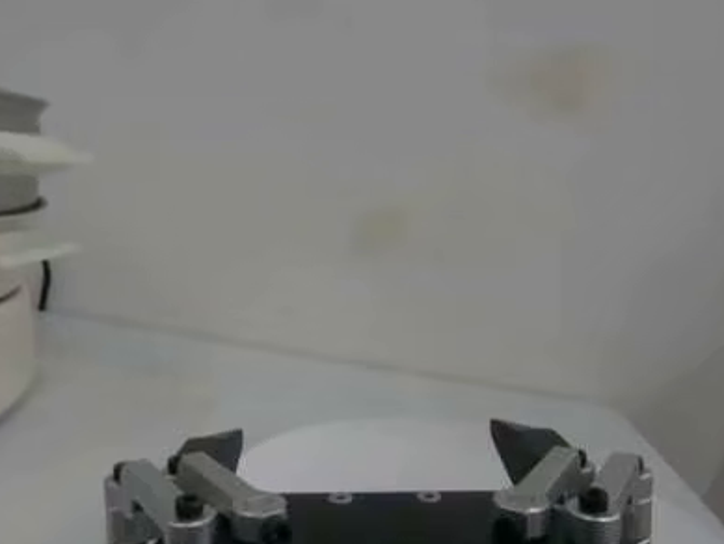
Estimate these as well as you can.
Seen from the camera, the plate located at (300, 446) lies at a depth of 40.4 centimeters.
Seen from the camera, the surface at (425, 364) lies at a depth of 65.3 centimeters.
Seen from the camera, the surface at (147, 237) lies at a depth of 64.5 centimeters.
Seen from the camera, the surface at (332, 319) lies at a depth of 65.1 centimeters.
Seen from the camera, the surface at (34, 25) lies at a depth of 62.1 centimeters.
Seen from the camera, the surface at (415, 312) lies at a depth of 64.3 centimeters.
